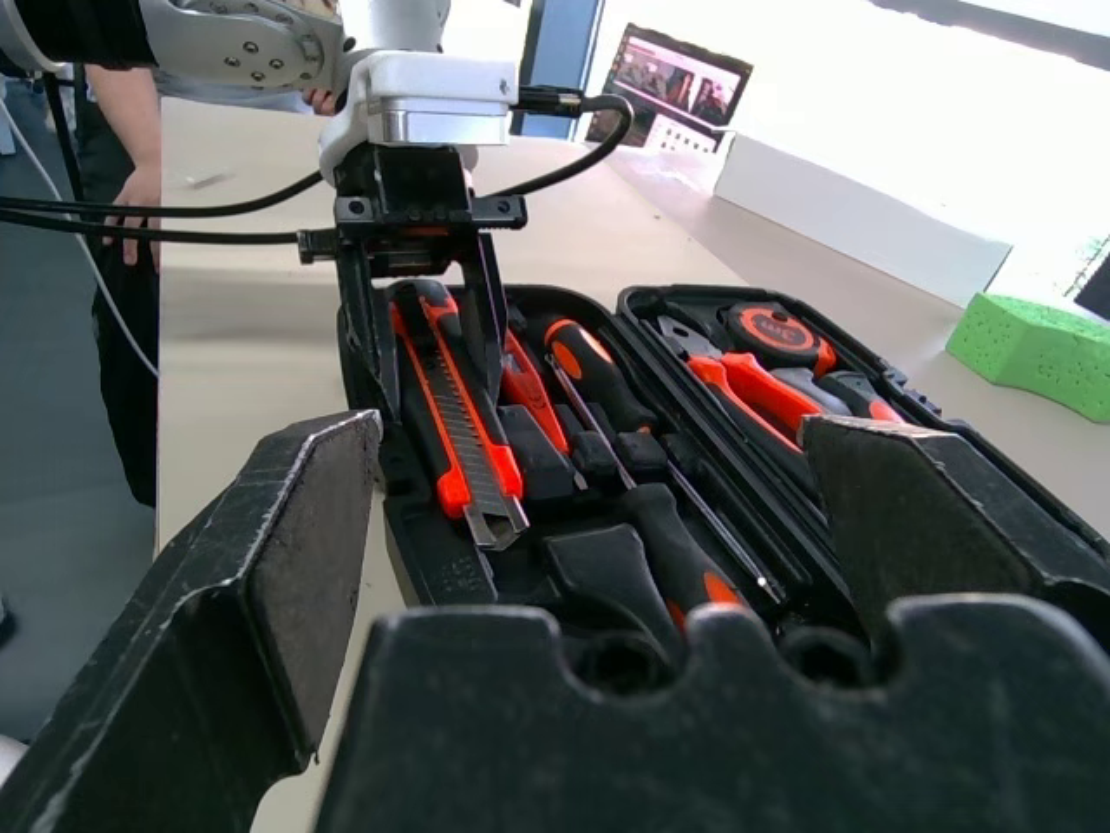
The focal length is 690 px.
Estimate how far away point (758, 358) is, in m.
0.356
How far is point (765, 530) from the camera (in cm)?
24.0
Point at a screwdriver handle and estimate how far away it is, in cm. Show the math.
Position in the image: (580, 354)
Edges: (581, 392), (614, 367)
Size in pixels = sqrt((614 - 581)^2 + (392 - 367)^2) = 41 px
Actual size: about 1.9 cm
Depth = focal length * actual size / size in pixels = 690 * 1.9 / 41 = 32.0 cm
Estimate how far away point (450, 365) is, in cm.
26.8
